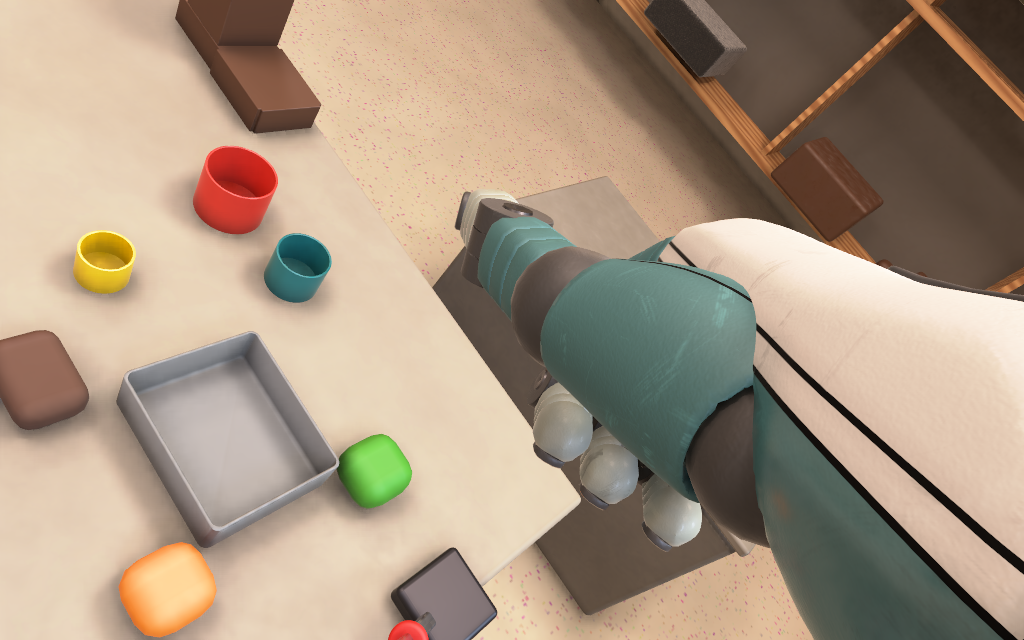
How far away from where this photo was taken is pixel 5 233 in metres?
0.818

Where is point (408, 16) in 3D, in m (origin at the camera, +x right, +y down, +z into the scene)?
(-0.483, -1.417, 3.267)

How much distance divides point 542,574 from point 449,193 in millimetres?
1446

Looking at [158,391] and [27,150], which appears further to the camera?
[27,150]

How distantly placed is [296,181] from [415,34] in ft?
7.777

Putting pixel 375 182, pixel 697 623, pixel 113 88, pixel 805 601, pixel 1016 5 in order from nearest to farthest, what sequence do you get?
1. pixel 805 601
2. pixel 113 88
3. pixel 697 623
4. pixel 375 182
5. pixel 1016 5

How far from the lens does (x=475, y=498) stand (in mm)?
961

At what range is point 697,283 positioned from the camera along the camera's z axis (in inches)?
3.95

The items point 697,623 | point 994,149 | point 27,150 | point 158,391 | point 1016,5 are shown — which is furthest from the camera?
point 994,149

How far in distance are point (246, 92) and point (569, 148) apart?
244.7cm

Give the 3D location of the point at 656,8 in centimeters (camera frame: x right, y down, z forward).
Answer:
(69.7, -150.2, 337.5)

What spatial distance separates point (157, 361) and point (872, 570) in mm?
823

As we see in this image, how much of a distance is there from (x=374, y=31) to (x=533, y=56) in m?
0.994

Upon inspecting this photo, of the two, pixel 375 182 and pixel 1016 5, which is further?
pixel 1016 5

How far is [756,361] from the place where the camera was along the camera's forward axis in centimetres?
8.7

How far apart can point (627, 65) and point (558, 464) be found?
4.527 metres

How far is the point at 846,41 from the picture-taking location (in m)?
3.305

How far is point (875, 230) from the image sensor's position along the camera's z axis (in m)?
3.460

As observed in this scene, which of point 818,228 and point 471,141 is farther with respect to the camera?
point 818,228

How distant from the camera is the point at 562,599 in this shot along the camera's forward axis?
1.969 meters

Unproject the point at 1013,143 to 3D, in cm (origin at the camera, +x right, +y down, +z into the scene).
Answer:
(216.2, -76.1, 301.7)

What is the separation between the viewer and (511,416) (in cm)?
107.8

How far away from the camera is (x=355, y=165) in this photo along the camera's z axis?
2506 millimetres
